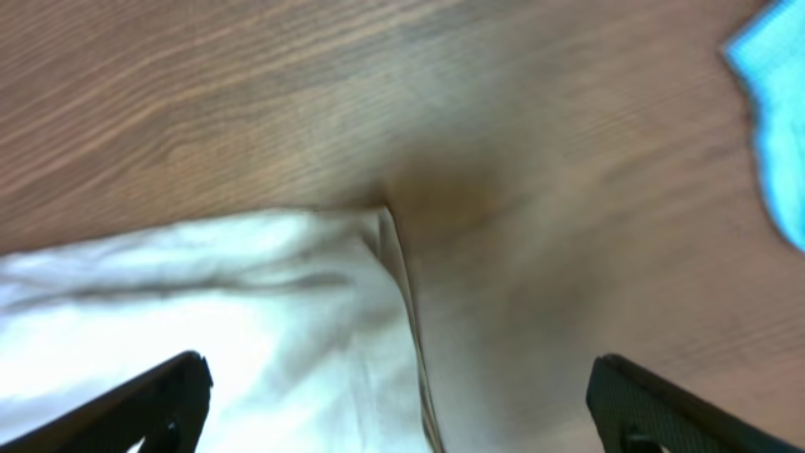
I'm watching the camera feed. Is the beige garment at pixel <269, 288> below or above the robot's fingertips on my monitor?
above
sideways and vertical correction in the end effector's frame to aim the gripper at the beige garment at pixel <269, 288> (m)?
0.066 m to the left, 0.044 m down
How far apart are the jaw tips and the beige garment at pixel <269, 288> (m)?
about 0.128 m
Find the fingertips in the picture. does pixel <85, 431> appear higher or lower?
lower
